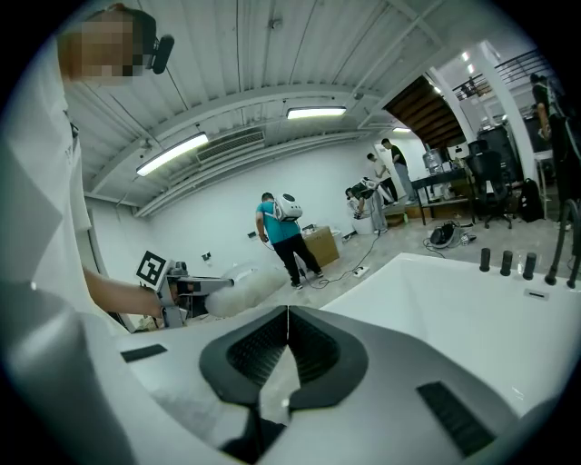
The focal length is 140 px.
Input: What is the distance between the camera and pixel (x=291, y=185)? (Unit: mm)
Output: 2896
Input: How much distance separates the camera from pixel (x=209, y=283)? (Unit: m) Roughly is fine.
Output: 0.24
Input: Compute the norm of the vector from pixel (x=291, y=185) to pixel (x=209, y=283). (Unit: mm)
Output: 2946
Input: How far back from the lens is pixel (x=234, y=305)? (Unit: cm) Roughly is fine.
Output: 23
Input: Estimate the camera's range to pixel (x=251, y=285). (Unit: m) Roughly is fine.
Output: 0.26
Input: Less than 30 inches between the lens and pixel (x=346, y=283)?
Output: No
